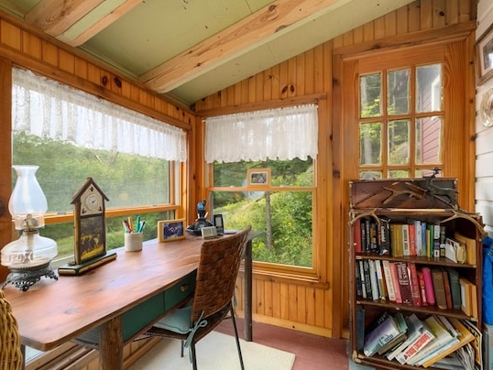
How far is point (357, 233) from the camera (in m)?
1.630
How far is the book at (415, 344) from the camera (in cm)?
148.3
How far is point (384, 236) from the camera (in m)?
1.556
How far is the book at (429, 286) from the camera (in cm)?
148.2
